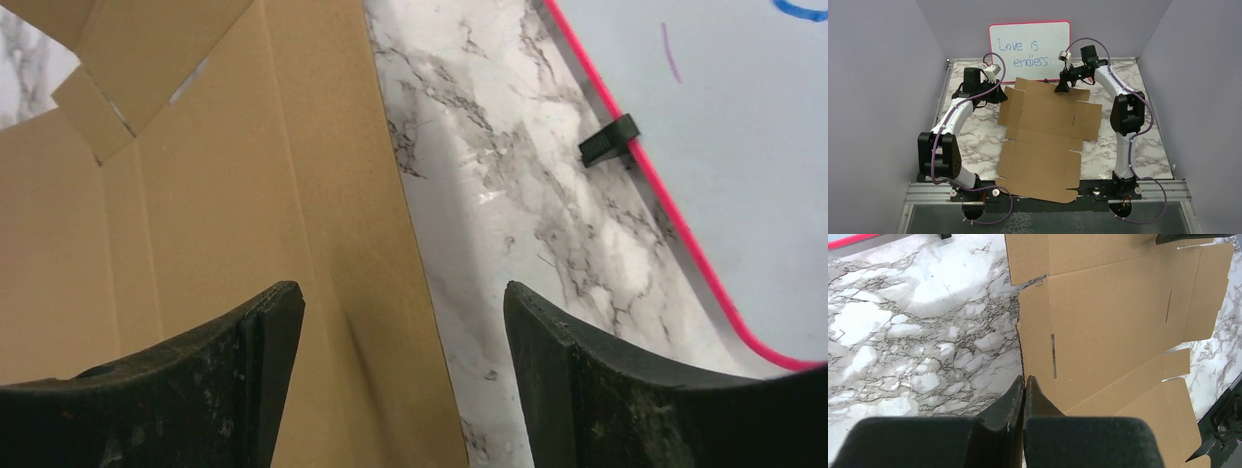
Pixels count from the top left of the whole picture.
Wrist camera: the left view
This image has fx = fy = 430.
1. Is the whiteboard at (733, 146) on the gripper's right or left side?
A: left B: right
B
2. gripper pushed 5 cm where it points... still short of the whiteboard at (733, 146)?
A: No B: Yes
B
